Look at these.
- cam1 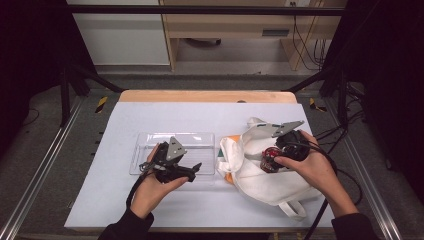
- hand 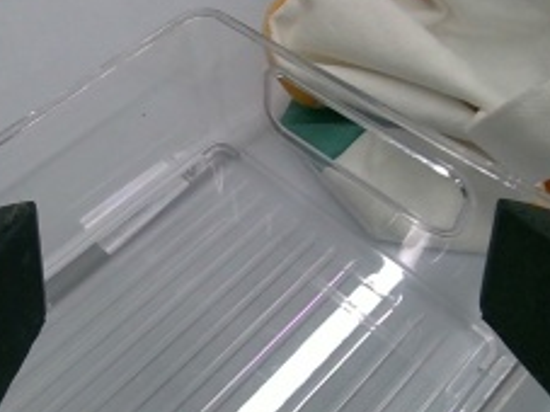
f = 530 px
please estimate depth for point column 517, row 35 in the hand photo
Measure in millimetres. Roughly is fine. Approx. 218 millimetres.
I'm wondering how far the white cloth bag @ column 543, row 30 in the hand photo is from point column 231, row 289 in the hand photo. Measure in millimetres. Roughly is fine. Approx. 157 millimetres.
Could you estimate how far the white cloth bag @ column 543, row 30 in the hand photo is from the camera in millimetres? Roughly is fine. Approx. 213 millimetres.
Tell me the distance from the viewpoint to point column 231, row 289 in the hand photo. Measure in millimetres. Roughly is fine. Approx. 214 millimetres.
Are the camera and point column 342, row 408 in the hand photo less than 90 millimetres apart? No.
